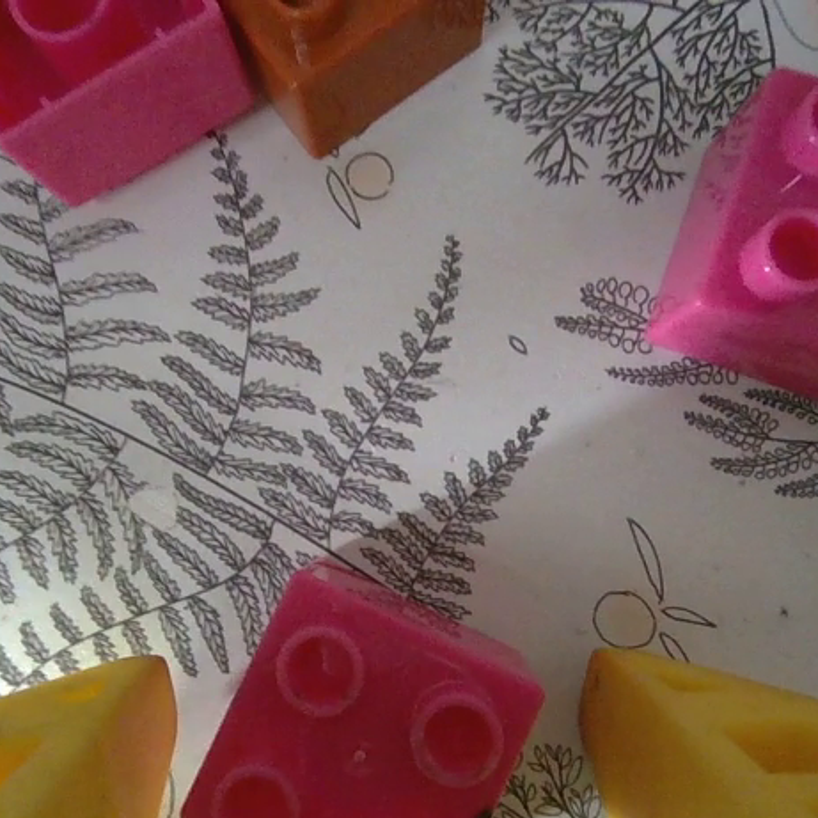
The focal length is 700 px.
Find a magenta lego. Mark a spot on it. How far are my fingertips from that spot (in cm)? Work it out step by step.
Where the fingertips would meet: pixel (381, 689), depth ≈ 9.3 cm
Magenta lego: pixel (368, 737), depth ≈ 7.6 cm
Ahead = object depth − fingertip depth = 7.6 − 9.3 = -1.7 cm
Right of the fingertips ≈ -0.2 cm
Down from the fingertips ≈ -0.1 cm
Straight-line distance = √(ahead² + right² + down²) = √((-1.7)² + (-0.2)² + (-0.1)²) = 1.7 cm
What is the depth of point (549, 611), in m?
0.095
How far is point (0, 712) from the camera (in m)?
0.074
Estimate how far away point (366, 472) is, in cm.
9.9
